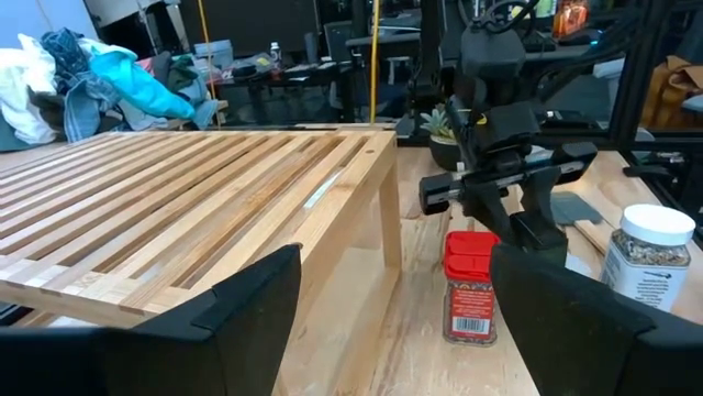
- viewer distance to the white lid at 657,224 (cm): 27.2
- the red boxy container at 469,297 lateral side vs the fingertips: right
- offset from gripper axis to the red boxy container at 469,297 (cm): right: 8.4; down: 11.9
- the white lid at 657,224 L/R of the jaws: right
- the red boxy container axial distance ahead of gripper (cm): 15.3
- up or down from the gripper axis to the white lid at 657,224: down
